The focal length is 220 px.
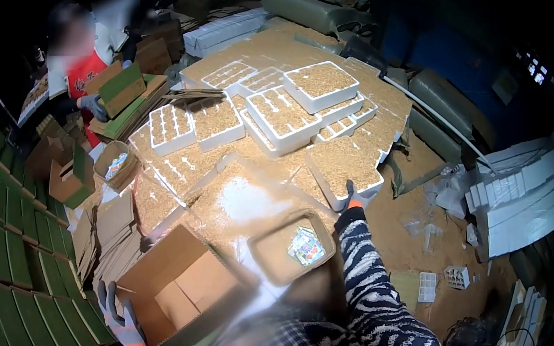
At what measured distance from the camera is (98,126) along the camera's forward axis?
2.679ft

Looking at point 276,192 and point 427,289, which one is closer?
point 276,192

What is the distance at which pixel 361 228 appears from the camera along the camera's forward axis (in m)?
0.501

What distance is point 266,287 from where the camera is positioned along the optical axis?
0.610 m

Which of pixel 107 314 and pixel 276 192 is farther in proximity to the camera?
pixel 276 192

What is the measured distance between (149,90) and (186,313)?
1.018m

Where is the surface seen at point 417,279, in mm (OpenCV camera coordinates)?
(1072, 781, 1213)

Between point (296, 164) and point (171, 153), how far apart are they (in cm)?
50.7

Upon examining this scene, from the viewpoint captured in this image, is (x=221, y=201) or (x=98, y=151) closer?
(x=221, y=201)

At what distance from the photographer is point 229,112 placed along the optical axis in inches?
32.11

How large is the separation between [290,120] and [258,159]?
0.183 meters

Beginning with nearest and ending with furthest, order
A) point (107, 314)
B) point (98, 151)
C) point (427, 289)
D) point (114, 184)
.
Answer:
point (107, 314), point (114, 184), point (98, 151), point (427, 289)

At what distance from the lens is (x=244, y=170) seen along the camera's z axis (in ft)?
2.823

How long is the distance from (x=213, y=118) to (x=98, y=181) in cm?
69.7

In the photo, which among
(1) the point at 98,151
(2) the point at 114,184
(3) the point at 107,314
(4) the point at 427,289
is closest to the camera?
(3) the point at 107,314

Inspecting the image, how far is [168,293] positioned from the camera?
1.644 ft

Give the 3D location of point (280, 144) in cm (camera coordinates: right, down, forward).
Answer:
(1.3, -9.4, 70.7)

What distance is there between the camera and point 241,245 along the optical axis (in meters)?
0.711

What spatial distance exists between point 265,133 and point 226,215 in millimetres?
330

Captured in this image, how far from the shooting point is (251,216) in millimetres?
766

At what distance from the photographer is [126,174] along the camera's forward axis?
0.754m

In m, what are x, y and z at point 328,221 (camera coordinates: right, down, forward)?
(0.187, 0.173, 0.745)

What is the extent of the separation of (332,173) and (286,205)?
0.704 feet
